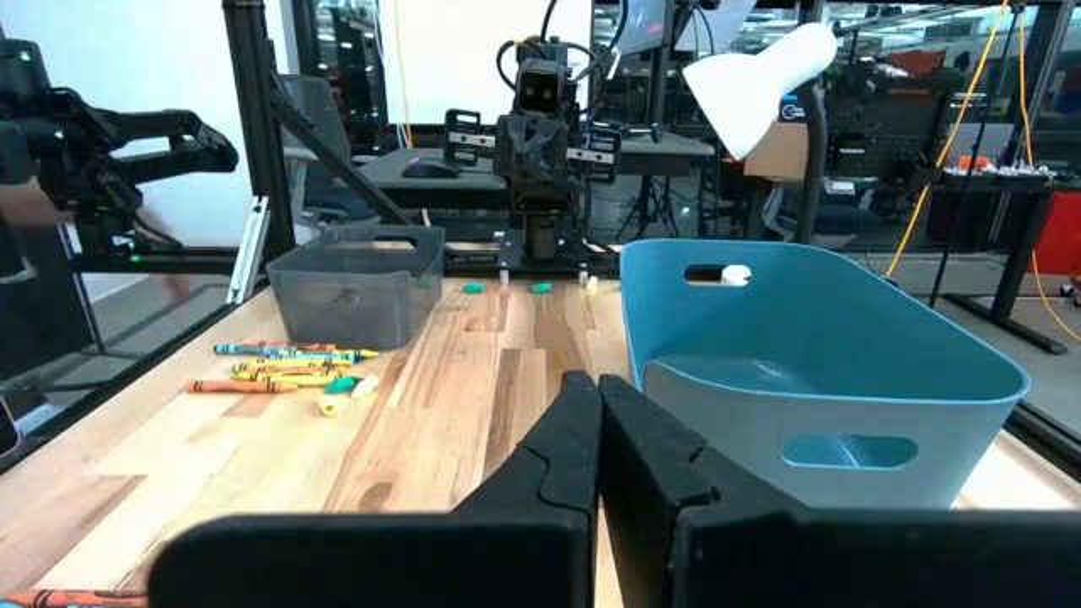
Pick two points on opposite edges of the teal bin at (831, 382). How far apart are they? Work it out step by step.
Real size ≈ 28.1 cm
Edges: (622, 259), (972, 468)
Size in pixels = √((972 - 622)² + (468 - 259)²) = 408 px
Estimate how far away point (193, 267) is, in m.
0.751
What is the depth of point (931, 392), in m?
0.328
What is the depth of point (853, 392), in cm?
40.8
